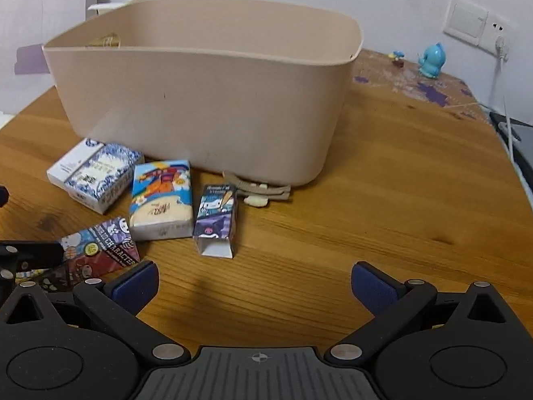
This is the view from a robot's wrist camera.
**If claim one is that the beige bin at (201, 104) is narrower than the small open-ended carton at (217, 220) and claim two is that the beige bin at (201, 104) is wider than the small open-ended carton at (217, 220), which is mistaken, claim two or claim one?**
Claim one

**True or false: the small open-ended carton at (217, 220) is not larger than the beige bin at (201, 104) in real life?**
True

